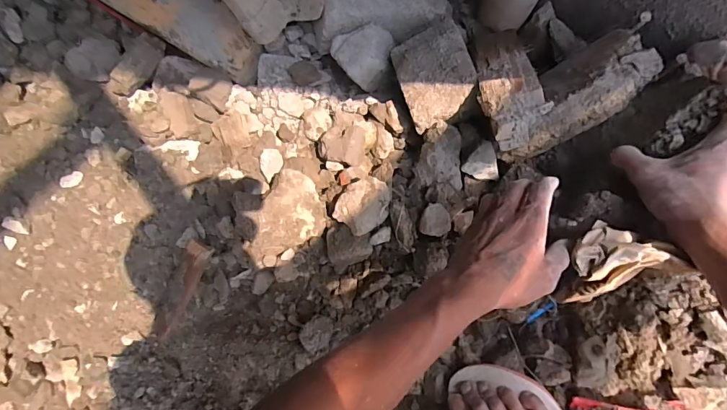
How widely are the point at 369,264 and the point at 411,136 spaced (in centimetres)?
21.1

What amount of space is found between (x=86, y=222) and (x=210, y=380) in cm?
33.8

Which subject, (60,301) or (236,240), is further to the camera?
(60,301)

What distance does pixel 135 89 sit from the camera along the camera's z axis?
0.73 metres

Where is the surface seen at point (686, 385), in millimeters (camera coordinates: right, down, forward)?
(326, 182, 417)

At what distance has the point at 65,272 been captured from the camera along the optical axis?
675 mm

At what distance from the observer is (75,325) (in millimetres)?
664

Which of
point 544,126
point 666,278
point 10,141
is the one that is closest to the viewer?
point 666,278

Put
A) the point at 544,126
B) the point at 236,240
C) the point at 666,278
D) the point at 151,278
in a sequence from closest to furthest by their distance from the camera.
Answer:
the point at 666,278 < the point at 544,126 < the point at 236,240 < the point at 151,278

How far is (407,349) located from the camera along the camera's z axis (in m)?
0.26

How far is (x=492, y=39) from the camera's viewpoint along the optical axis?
0.61 meters

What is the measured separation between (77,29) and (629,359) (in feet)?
3.30

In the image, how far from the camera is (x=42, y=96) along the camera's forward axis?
0.76 m

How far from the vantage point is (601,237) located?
1.244 feet

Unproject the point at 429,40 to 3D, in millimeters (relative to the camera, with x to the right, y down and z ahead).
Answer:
(93, -231, 580)

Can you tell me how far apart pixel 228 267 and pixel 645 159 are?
21.44 inches

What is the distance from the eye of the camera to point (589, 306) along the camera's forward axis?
1.479 ft

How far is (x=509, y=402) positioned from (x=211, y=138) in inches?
22.81

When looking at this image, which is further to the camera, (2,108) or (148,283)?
(2,108)

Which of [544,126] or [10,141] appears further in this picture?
[10,141]

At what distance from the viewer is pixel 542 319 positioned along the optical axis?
490mm

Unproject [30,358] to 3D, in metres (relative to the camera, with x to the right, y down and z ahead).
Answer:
(-0.537, 0.247, 0.667)

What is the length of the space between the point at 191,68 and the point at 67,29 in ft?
0.83
